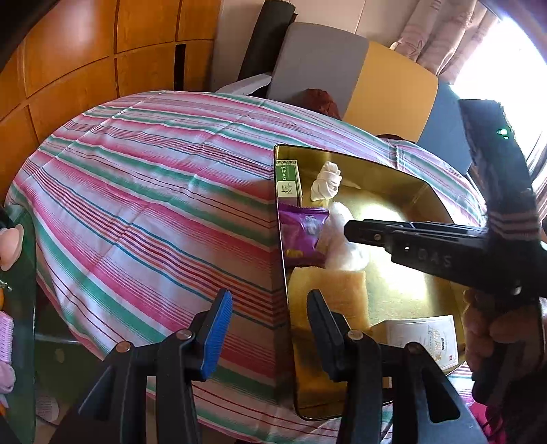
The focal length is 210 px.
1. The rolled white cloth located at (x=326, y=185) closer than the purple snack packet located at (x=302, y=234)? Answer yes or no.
no
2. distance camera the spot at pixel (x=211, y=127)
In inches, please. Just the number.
13.5
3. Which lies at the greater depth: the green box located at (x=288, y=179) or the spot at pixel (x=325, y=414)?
green box located at (x=288, y=179)
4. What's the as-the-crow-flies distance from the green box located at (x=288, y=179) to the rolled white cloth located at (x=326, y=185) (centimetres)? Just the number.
4.5
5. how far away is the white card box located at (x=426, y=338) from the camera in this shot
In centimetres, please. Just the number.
11.8
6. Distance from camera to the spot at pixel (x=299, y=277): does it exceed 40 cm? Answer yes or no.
no
